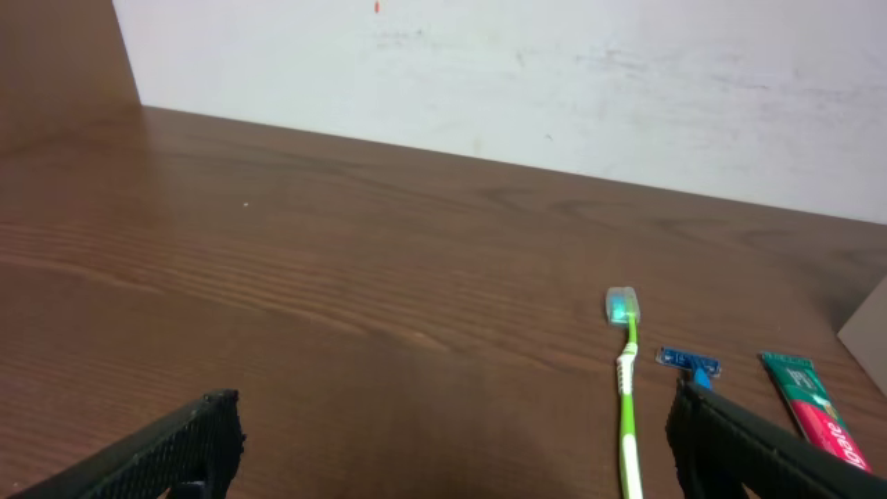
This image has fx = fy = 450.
<question>how far forward must the claw go to be level with the toothbrush at (624, 309)
(in centimetres) Tell me briefly.</question>
<answer>Estimated 22.9 cm.</answer>
<question>How much should the claw move across and up or down to aim at the toothpaste tube in centimetres? Reply in plain English.</question>
<answer>23.3 cm to the right and 14.4 cm down in the gripper's own frame.</answer>
<question>What's the sideways correction so the jaws line up with the toothbrush at (624, 309) in centimetres? Tell me briefly.</question>
<answer>Roughly 14.1 cm to the right for the toothbrush at (624, 309).</answer>
<question>How much reach is still needed along the approach axis to get level with the toothpaste tube in centimetres? Tell me briefly.</question>
<answer>Around 13.4 cm forward.</answer>
